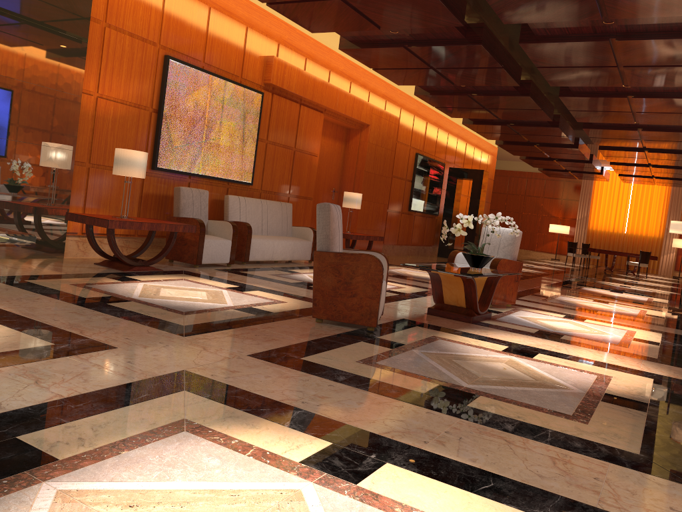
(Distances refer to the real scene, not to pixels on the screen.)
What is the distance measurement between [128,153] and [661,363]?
5402 mm

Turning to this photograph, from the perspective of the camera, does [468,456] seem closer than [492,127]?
Yes

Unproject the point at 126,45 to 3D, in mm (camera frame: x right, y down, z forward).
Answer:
(-2524, -2198, 6956)

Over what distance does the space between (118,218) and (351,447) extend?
15.5 ft

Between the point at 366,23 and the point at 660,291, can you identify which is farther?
the point at 660,291

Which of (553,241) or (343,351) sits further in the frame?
(553,241)

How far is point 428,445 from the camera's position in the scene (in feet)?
7.96

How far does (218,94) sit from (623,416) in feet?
22.1

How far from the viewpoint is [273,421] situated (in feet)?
8.11

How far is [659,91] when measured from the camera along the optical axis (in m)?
9.17

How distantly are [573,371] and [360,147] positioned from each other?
338 inches

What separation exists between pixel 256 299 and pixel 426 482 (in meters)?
3.56

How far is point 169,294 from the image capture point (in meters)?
5.16

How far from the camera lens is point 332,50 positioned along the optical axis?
10832 millimetres

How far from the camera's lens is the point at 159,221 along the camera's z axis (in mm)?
6641

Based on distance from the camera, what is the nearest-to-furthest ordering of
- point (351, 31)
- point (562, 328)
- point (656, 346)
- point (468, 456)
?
1. point (468, 456)
2. point (656, 346)
3. point (562, 328)
4. point (351, 31)

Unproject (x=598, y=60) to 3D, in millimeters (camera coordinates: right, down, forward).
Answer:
(3350, -2237, 7680)

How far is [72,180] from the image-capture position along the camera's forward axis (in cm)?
650

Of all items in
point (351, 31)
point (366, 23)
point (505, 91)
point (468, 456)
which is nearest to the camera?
point (468, 456)

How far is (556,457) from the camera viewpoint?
8.14 ft

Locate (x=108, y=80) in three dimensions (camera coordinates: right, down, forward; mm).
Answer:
(-2677, -1752, 6806)

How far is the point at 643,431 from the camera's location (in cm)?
299

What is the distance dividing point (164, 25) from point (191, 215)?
7.84ft
